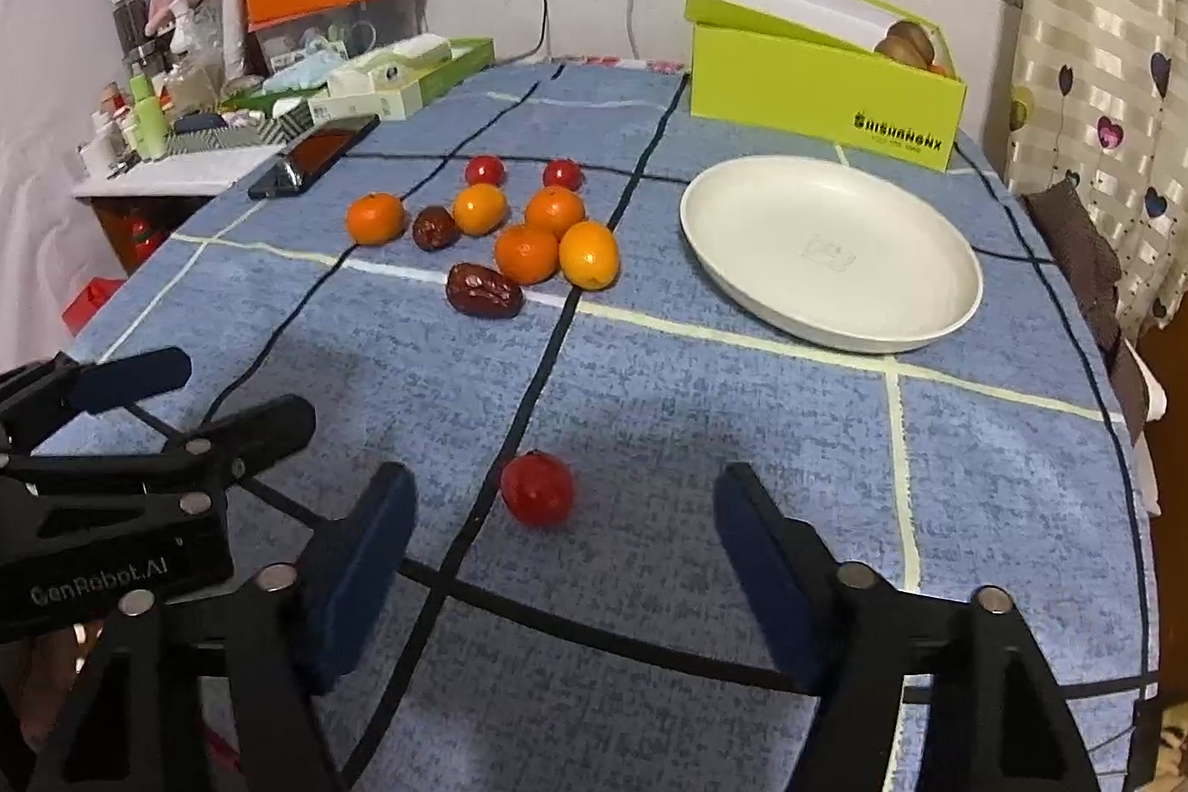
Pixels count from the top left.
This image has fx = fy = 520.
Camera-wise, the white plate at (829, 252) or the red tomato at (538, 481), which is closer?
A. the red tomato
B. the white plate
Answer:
A. the red tomato
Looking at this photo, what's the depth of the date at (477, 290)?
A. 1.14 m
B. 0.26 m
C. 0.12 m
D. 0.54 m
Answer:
B. 0.26 m
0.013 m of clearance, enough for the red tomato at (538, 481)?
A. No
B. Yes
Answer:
A. No
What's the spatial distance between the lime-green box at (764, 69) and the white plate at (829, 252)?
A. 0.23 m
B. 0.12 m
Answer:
A. 0.23 m
